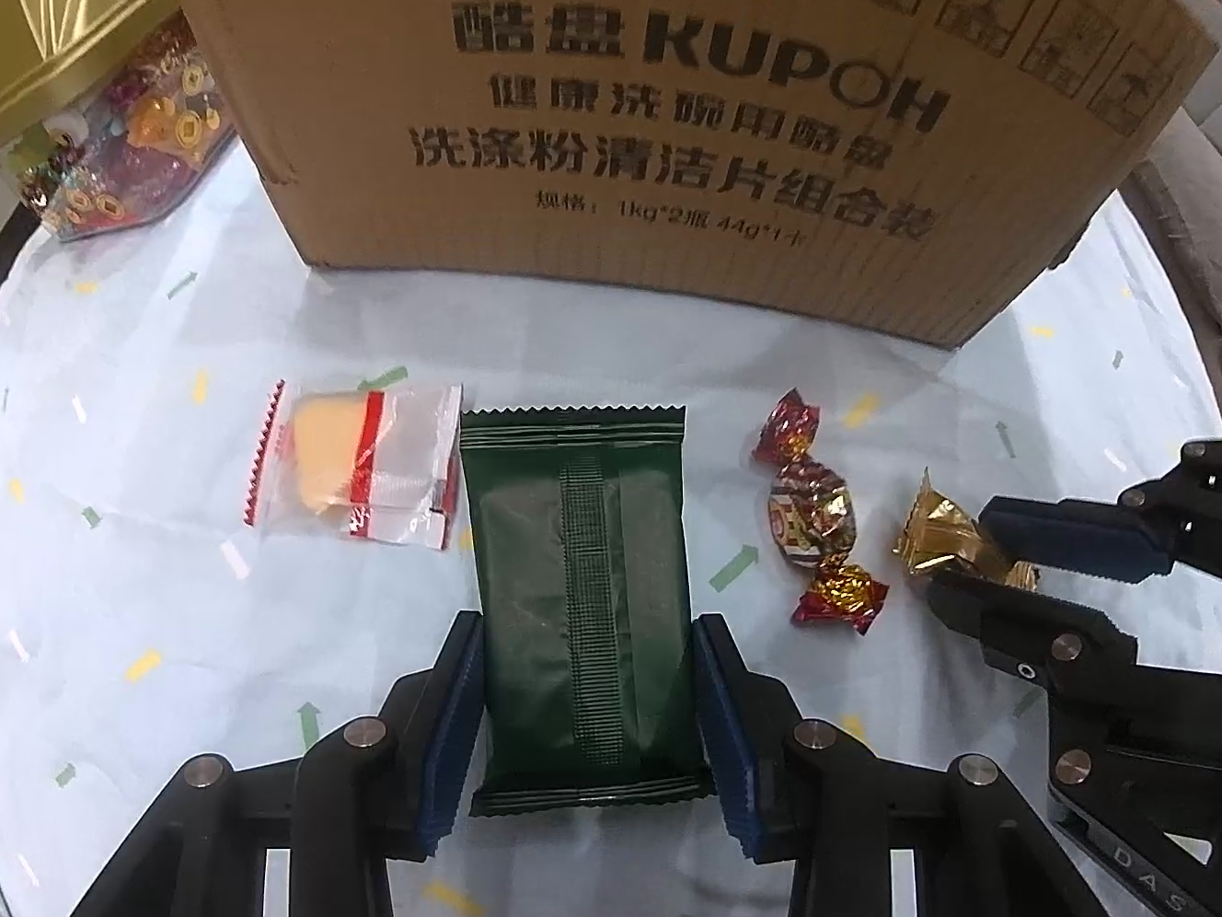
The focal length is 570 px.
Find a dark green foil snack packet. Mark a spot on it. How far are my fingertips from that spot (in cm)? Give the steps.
Where the fingertips would meet: at (587, 631), depth ≈ 13.1 cm
Dark green foil snack packet: at (577, 495), depth ≈ 12.5 cm
Forward = object depth - fingertip depth = 12.5 - 13.1 = -0.6 cm
Right of the fingertips ≈ -0.2 cm
Down from the fingertips ≈ -3.2 cm
Straight-line distance = sqrt(forward^2 + right^2 + down^2) = sqrt((-0.6)^2 + (-0.2)^2 + (-3.2)^2) = 3.3 cm
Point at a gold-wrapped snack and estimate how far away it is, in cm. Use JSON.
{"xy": [940, 533], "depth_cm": 12.2}
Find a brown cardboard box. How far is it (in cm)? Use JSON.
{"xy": [843, 88], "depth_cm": 8.5}
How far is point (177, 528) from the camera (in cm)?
13.8
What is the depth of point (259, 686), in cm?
12.5
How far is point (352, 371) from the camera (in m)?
0.156
